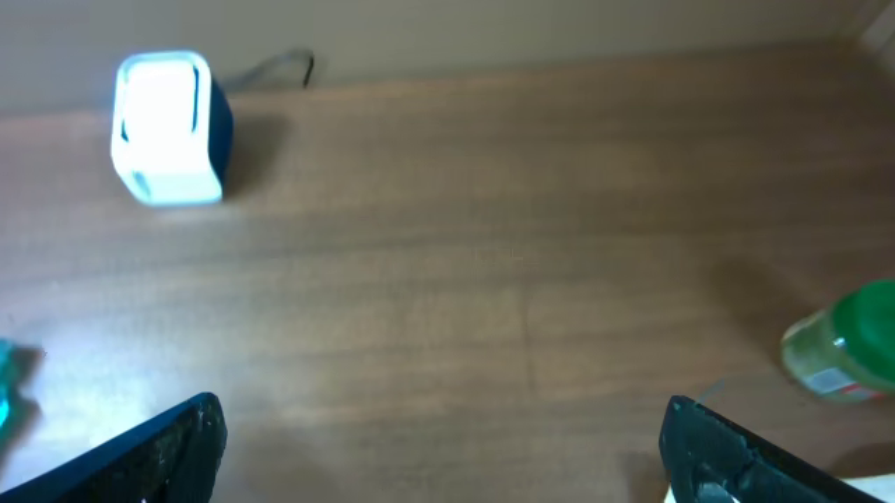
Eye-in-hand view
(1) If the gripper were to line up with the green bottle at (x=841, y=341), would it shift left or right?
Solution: Easy: right.
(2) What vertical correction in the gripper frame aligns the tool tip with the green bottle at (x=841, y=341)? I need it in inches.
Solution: You'd move 4.4 in down.
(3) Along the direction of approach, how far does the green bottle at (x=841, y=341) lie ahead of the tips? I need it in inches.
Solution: 7.2 in ahead.
